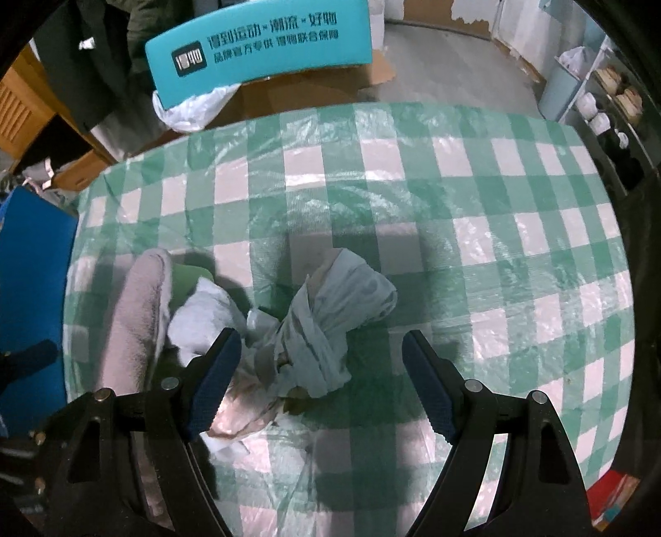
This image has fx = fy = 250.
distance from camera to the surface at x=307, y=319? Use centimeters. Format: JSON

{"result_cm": 12.4}

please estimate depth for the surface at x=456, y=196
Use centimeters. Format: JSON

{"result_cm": 16.7}

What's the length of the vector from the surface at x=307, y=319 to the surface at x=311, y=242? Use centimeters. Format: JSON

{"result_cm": 6.6}

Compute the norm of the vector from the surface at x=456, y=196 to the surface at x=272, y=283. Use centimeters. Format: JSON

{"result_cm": 15.0}

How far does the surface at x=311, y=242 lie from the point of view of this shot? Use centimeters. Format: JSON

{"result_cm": 17.4}

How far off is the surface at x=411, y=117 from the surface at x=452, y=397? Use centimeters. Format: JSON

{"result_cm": 19.7}

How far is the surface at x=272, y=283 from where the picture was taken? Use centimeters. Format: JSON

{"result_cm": 17.2}

